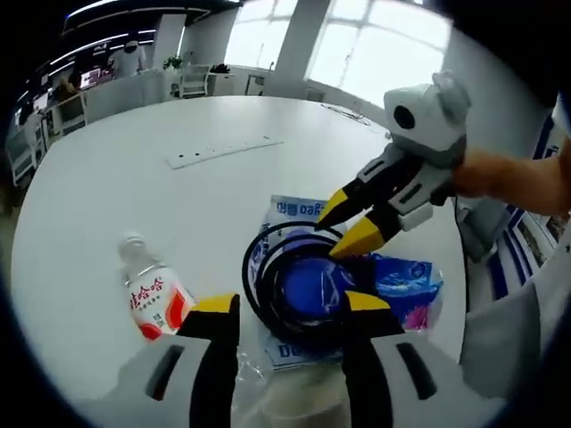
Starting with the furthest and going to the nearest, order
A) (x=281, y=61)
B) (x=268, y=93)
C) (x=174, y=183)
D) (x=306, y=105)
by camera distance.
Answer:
(x=281, y=61), (x=268, y=93), (x=306, y=105), (x=174, y=183)

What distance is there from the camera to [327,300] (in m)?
0.155

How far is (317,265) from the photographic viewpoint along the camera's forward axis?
17.2 centimetres

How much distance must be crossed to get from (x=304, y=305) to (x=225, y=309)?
9.1 cm

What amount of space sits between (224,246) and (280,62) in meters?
3.312

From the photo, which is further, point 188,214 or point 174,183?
point 174,183

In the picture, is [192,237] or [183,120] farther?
[183,120]

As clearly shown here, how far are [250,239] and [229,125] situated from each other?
1.319 feet

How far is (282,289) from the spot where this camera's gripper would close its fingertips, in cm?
4.0

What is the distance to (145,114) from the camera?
17.65 inches

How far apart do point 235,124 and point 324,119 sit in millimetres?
545

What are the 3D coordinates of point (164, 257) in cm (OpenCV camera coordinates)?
(-13.5, 4.8, 16.4)

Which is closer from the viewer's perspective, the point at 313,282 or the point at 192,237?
the point at 313,282

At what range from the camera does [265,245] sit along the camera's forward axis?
0.680 ft

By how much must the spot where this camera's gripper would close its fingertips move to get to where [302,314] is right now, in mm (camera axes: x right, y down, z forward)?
(13, 37, 21)

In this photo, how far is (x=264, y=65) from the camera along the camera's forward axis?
2640 millimetres

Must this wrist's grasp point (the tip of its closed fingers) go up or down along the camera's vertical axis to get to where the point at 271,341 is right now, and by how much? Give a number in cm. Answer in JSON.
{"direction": "down", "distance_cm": 5.9}

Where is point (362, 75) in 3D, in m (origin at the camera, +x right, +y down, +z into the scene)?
(0.933, -1.779, 1.829)

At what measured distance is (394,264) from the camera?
202mm

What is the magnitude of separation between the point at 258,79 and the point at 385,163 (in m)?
3.103

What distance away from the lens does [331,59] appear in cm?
195.6

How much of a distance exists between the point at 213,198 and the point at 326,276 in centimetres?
18.2

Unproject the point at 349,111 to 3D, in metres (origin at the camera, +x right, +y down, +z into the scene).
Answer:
(0.574, -0.994, 1.590)

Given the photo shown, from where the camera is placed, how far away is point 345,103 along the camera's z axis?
7.020ft

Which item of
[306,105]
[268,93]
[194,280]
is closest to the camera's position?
[194,280]

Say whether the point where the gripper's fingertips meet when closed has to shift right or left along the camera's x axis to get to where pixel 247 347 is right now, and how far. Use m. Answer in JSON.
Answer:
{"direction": "left", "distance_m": 0.035}

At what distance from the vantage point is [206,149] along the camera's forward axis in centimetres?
34.5
